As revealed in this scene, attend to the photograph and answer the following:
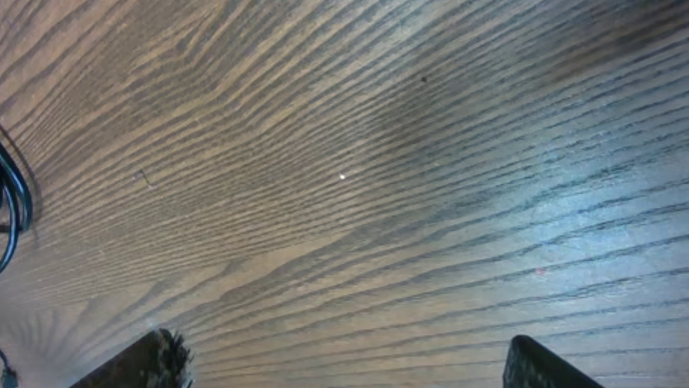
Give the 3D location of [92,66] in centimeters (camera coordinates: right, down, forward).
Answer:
(-10.5, -5.3, 19.2)

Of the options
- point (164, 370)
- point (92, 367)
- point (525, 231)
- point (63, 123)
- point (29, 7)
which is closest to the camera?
point (164, 370)

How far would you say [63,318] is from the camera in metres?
0.39

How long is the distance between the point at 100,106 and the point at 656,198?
213 millimetres

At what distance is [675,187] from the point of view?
0.387ft

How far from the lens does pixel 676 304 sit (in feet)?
0.45

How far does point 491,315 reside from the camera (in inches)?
6.80

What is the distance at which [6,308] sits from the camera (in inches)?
17.68

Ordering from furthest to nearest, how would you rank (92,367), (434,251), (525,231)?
(92,367) → (434,251) → (525,231)

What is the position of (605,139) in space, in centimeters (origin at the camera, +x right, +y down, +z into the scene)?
(6.8, -1.4, 11.9)

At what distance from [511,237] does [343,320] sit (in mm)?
97

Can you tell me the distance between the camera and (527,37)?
0.11 meters

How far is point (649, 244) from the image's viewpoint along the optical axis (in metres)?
0.13

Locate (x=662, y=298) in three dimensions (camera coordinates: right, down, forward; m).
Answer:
(0.096, 0.032, 0.138)

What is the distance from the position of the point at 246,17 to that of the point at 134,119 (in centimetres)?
8.3

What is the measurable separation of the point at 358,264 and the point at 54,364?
0.45m

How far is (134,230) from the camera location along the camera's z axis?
0.831 feet

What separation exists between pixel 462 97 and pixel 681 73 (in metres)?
0.05

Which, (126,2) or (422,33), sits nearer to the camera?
(422,33)

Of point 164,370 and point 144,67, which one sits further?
point 144,67

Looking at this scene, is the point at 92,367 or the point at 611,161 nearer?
the point at 611,161

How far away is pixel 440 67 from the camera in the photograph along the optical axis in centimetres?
12.8

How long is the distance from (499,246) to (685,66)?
0.07 meters
